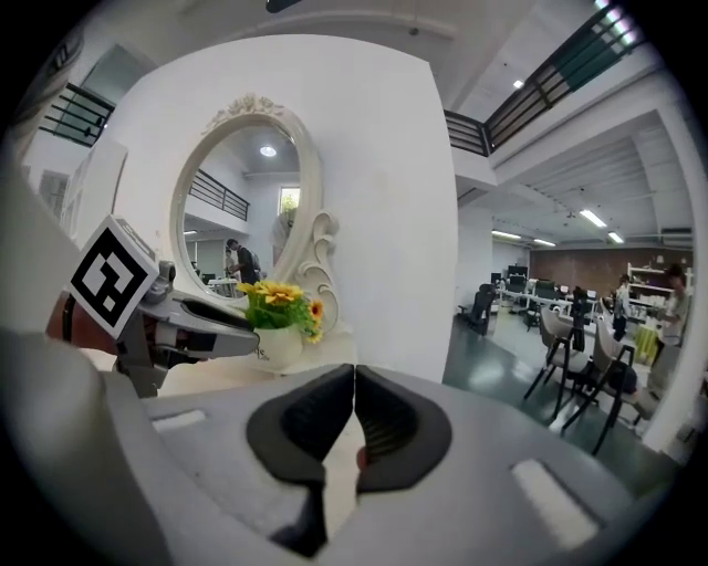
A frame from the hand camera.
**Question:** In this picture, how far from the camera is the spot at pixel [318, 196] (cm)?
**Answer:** approx. 37.4 cm

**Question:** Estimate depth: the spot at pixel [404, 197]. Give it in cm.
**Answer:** approx. 42.1 cm

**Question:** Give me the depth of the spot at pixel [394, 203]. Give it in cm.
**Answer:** approx. 41.8 cm

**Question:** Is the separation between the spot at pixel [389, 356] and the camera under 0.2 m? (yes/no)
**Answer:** no

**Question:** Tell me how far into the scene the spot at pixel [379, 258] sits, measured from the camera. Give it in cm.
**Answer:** approx. 42.4 cm

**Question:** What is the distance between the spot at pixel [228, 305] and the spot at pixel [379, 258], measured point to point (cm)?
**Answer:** approx. 43.0 cm

